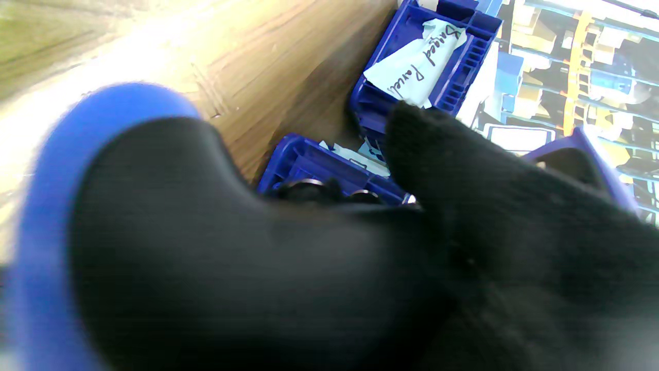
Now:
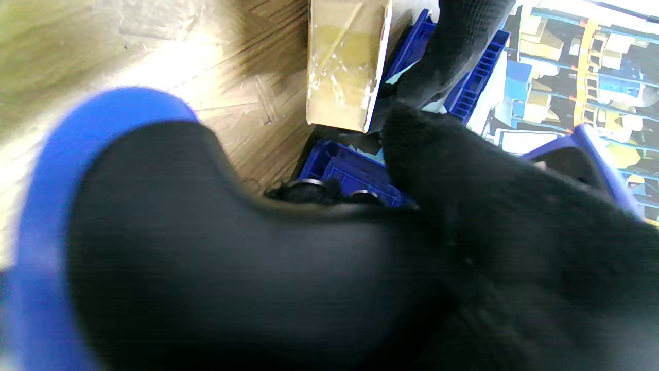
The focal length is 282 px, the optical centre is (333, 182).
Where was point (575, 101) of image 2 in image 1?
[566, 97]
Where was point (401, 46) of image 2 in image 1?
[385, 31]
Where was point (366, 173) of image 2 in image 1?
[332, 173]
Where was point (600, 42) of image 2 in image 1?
[593, 36]
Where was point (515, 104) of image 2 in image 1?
[505, 98]
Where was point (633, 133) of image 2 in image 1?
[623, 131]
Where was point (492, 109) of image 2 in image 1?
[481, 103]
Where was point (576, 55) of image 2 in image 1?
[569, 49]
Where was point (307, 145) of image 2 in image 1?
[272, 142]
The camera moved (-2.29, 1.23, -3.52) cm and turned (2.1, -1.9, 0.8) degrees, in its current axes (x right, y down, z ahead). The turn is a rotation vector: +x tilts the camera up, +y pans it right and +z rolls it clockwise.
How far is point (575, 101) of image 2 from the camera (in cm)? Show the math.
In image 1: (566, 97)
Lens distortion: small
Without the rotation = (566, 97) rotated by (-2.1, 1.9, -0.8) degrees = (578, 103)
Shift in x = 578 - 575 = 3 px, too small to triangulate
Depth by eye: about 72.5 cm
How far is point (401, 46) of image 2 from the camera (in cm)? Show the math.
In image 1: (385, 31)
Lens distortion: small
Without the rotation = (385, 31) rotated by (-2.1, 1.9, -0.8) degrees = (392, 42)
Shift in x = 392 - 401 = -9 px, too small to triangulate
Depth by eye: about 42.9 cm
